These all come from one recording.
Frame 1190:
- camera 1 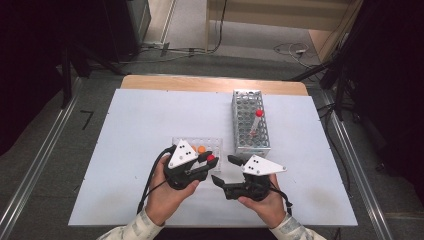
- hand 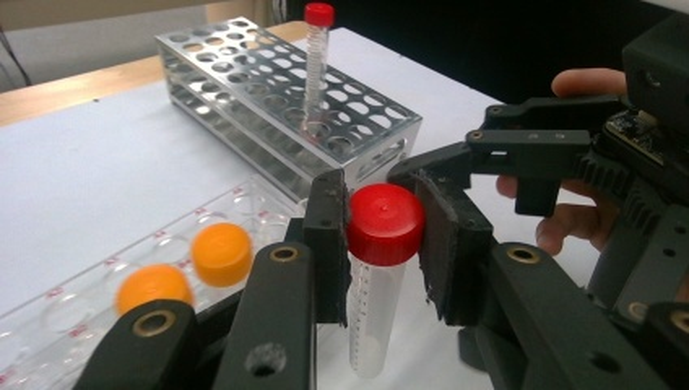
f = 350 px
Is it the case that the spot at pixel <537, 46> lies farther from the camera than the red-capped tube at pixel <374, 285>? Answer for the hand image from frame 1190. yes
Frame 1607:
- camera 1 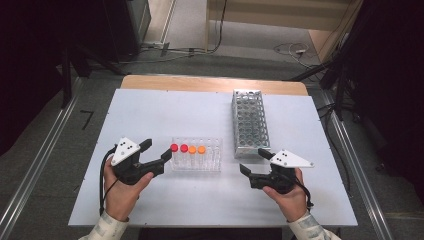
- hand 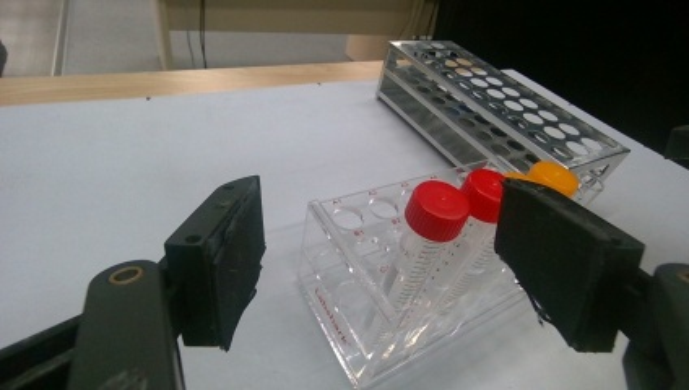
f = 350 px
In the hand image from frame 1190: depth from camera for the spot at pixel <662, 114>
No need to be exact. about 13 centimeters
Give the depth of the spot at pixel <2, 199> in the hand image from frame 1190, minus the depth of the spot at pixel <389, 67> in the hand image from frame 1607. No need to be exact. -15 centimeters
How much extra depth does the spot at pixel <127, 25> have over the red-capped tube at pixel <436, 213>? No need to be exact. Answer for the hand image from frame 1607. about 206 centimeters
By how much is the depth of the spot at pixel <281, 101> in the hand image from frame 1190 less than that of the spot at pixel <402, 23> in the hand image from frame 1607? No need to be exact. 146 centimeters
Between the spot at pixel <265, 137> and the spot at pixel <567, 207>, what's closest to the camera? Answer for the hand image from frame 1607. the spot at pixel <567, 207>
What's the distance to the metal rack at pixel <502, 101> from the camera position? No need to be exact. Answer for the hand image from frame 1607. about 34 centimeters
